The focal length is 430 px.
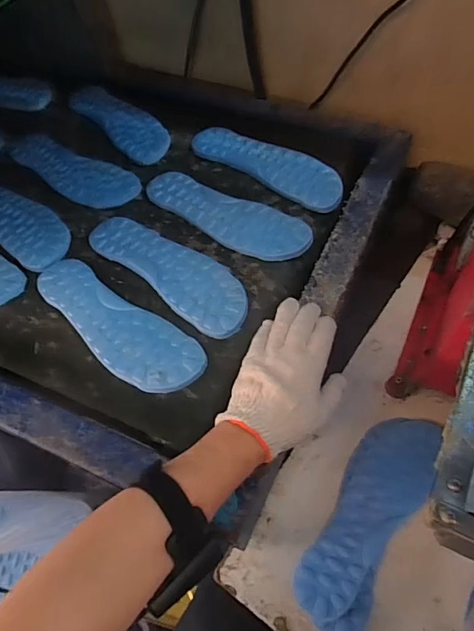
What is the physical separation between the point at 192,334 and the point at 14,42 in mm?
623

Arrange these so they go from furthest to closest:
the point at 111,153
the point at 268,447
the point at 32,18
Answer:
1. the point at 32,18
2. the point at 111,153
3. the point at 268,447

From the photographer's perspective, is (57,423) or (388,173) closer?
(57,423)

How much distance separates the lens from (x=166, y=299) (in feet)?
1.651

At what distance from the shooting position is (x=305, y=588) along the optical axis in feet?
1.327

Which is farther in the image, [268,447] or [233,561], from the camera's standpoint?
[233,561]

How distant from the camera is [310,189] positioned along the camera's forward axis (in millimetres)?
574

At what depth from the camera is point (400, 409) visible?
51.3 cm

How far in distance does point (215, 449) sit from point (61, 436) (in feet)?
0.574

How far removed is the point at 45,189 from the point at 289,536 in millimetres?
561

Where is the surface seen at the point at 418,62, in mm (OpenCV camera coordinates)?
(239, -332, 573)

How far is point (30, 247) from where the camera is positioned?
1.862 ft

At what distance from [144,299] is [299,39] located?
43.9 centimetres

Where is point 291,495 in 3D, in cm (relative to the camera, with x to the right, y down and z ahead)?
(6.2, 20.4, 47.0)

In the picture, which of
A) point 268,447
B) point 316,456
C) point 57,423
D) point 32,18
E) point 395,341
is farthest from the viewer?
point 32,18

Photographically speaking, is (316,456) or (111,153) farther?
(111,153)

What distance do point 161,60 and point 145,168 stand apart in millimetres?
241

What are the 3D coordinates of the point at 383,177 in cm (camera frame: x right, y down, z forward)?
(19.8, -18.5, 57.9)

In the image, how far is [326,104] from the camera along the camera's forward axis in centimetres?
66.5

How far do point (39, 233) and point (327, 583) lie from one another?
53.6 centimetres

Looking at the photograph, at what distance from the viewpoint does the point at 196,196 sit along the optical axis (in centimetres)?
58.4

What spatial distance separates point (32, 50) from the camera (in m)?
0.759

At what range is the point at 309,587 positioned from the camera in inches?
15.89
